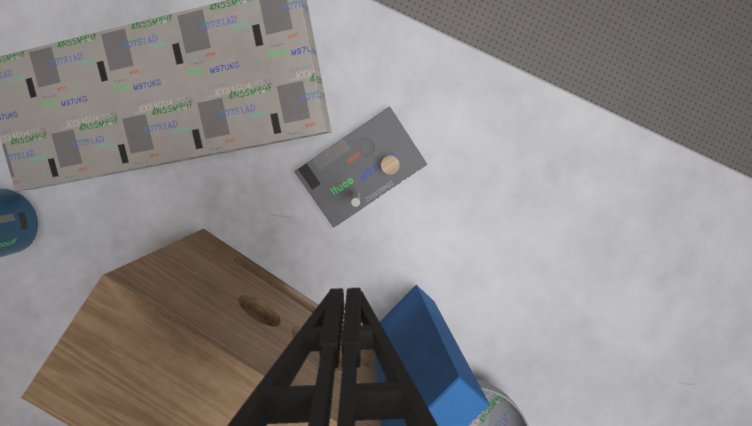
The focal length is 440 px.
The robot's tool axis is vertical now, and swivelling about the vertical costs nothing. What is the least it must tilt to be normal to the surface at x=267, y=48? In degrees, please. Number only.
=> 10
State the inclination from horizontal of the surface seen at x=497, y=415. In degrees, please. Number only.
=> 39
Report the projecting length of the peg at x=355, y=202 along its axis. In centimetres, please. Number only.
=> 7
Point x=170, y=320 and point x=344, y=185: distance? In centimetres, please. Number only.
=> 17
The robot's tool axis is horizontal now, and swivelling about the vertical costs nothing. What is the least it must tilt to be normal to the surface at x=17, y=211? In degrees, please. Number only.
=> 0
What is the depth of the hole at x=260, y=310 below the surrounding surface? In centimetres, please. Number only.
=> 1
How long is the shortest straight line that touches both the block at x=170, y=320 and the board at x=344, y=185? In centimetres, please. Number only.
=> 6
